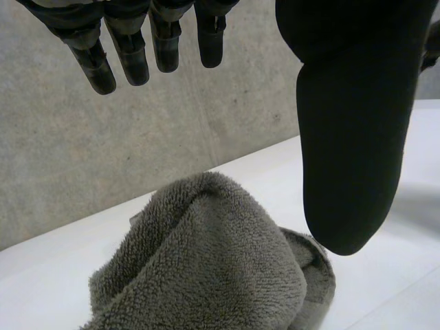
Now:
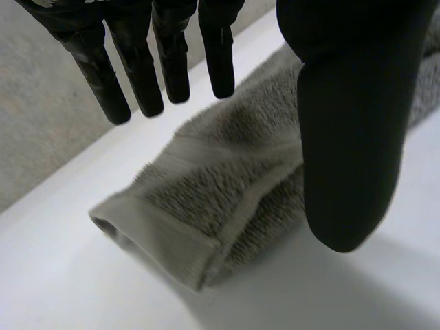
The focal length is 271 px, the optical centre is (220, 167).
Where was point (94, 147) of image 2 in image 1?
[127, 206]
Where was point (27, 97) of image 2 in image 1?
[91, 151]
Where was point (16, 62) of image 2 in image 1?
[95, 124]
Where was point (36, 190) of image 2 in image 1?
[65, 227]
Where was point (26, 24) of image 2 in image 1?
[114, 99]
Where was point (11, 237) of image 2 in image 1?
[31, 269]
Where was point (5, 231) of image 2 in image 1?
[28, 260]
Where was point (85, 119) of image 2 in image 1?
[129, 179]
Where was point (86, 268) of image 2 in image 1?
out of view
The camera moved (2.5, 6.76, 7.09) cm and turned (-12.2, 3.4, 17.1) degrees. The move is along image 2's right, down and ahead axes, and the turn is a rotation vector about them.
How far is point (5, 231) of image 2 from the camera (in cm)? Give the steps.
In image 1: (28, 260)
Lens distortion: small
Without the rotation = (28, 260) rotated by (12.2, -3.4, -17.1) degrees = (45, 254)
Disparity in x = 45 - 5 = 40 px
Pixels from centre = 45 - 220 = -175 px
Depth = (focal length * move right - pixels from centre * move ahead) / disparity = (271 * 2.5 - (-175) * 7.09) / 40 = (677.5 - (-1240.75)) / 40 = 1918.25 / 40 = 48.0 cm
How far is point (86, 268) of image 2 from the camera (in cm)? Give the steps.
In image 1: out of view, so can't triangulate
Depth by eye: about 31.6 cm
